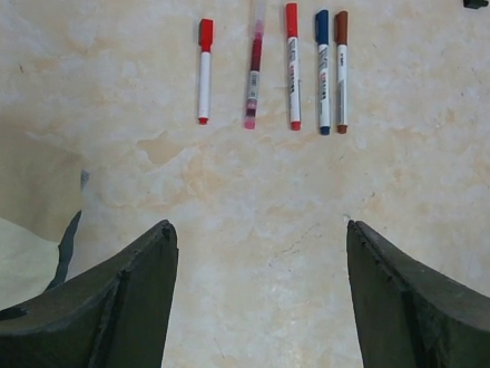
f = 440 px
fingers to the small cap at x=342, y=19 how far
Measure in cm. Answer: 39.8cm
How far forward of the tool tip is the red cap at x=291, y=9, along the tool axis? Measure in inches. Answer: 13.9in
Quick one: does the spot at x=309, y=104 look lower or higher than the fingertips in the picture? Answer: Higher
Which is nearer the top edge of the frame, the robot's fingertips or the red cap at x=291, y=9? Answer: The red cap at x=291, y=9
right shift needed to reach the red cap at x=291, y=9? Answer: Yes
